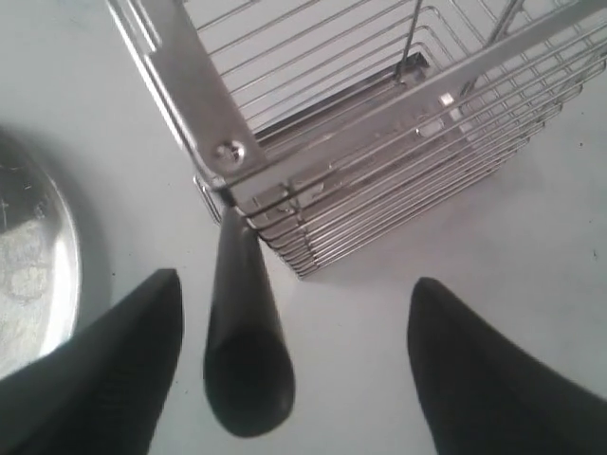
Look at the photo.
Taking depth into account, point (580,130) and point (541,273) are 10.2 centimetres apart.
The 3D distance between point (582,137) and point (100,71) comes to 34.9 centimetres.
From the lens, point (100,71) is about 36.3 centimetres away.
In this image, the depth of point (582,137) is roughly 31.0 centimetres.
